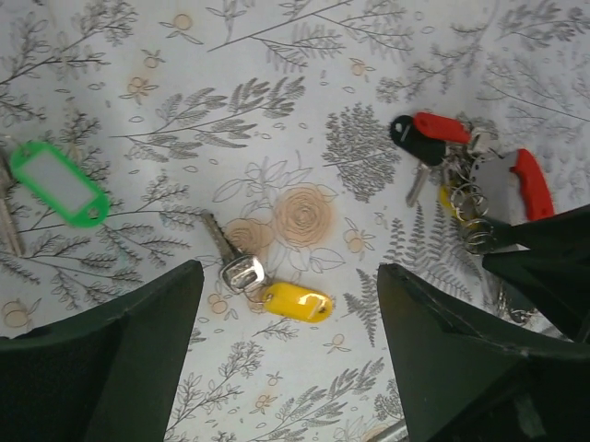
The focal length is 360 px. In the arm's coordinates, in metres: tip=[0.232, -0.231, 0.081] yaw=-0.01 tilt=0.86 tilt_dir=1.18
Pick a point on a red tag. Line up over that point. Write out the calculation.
Red tag: pixel (442, 127)
Where the gripper would land: (242, 245)
Gap right in the image ~ 0.141 m
Gap up in the image ~ 0.077 m
Image right, in the arm's axes = (cos(yaw), sin(yaw)) = (cos(-0.01), sin(-0.01)) = (1.000, -0.010)
Image up, in the arm's axes = (-sin(yaw), cos(yaw)) = (0.010, 1.000)
Move = gap right * image right + gap up * image up = 0.141 * (1.000, -0.010) + 0.077 * (0.010, 1.000) = (0.142, 0.076) m
New position = tip + move = (0.232, -0.231) + (0.142, 0.076) = (0.374, -0.155) m
Distance to move = sqrt(0.142**2 + 0.076**2) = 0.161 m
Already lined up (within 0.02 m)? 0.161 >= 0.02, so no
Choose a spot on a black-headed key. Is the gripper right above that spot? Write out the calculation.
Black-headed key: pixel (414, 148)
Where the gripper would land: (242, 245)
Gap right in the image ~ 0.120 m
Gap up in the image ~ 0.062 m
Image right, in the arm's axes = (cos(yaw), sin(yaw)) = (cos(-0.01), sin(-0.01)) = (1.000, -0.010)
Image up, in the arm's axes = (-sin(yaw), cos(yaw)) = (0.010, 1.000)
Move = gap right * image right + gap up * image up = 0.120 * (1.000, -0.010) + 0.062 * (0.010, 1.000) = (0.121, 0.061) m
New position = tip + move = (0.232, -0.231) + (0.121, 0.061) = (0.353, -0.170) m
Distance to move = sqrt(0.121**2 + 0.061**2) = 0.136 m
Lined up (within 0.02 m)? 0.136 >= 0.02, so no
